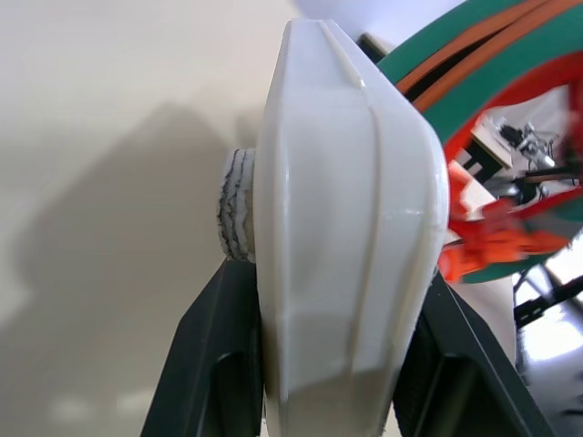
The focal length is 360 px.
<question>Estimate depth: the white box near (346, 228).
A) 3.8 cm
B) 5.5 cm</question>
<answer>B</answer>
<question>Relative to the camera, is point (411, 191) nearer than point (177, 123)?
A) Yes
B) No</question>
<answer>A</answer>
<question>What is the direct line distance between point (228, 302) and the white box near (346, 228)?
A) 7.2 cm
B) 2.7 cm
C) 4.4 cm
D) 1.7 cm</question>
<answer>B</answer>
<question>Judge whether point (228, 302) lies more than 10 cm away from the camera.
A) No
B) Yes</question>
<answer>A</answer>
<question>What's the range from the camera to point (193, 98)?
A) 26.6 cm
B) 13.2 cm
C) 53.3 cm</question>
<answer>A</answer>
